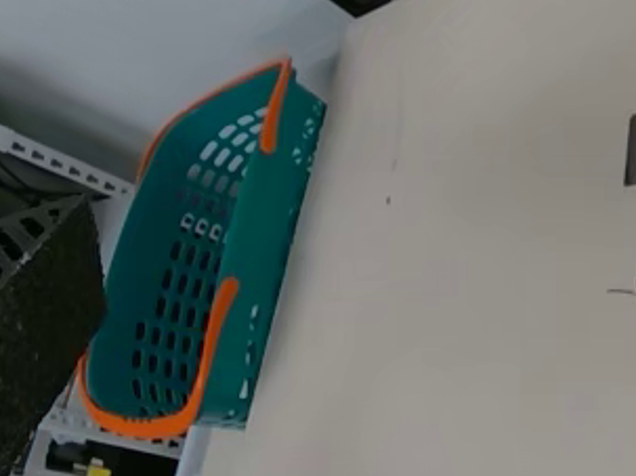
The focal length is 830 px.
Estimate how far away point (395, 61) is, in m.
0.759
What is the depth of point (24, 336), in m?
0.097
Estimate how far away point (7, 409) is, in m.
0.093
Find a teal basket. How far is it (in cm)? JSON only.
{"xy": [173, 361], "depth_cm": 92.2}
